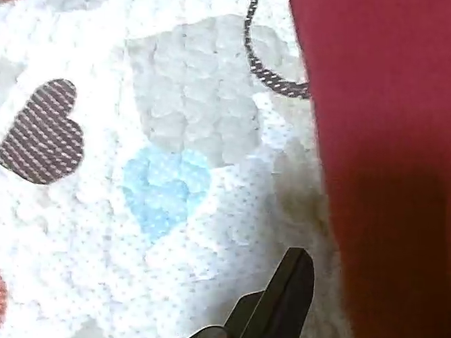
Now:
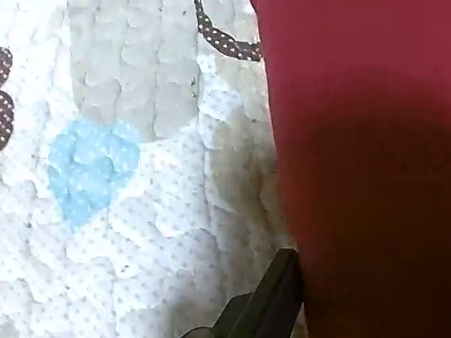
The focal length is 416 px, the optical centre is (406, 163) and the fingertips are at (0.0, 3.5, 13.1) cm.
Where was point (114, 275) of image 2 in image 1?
[194, 277]
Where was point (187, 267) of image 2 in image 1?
[260, 269]
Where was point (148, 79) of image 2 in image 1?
[211, 113]
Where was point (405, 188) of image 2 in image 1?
[438, 202]
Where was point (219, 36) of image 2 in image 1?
[271, 77]
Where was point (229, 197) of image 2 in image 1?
[292, 212]
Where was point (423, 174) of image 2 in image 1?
out of view
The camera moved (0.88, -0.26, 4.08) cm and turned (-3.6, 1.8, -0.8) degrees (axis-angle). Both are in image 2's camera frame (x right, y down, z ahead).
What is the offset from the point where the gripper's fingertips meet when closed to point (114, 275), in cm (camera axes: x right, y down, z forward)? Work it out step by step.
Same point in image 1: (194, 277)
Lens distortion: too large to triangulate
Depth: about 12.7 cm
Right of the camera: about -11.3 cm
Down from the camera: about 4.3 cm
From the fingertips = (right, down, depth) - fingertips = (-11.3, 4.3, 12.7) - (0.0, 3.5, 13.1) = (-11.3, 0.8, -0.4) cm
Would the fingertips close on that exact spot? no
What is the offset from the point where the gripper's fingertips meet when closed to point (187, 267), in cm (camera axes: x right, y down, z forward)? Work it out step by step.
Same point in image 1: (260, 269)
Lens distortion: too large to triangulate
Depth: about 13.7 cm
Right of the camera: about -8.2 cm
Down from the camera: about 3.9 cm
From the fingertips = (right, down, depth) - fingertips = (-8.2, 3.9, 13.7) - (0.0, 3.5, 13.1) = (-8.2, 0.4, 0.6) cm
Would the fingertips close on that exact spot? no
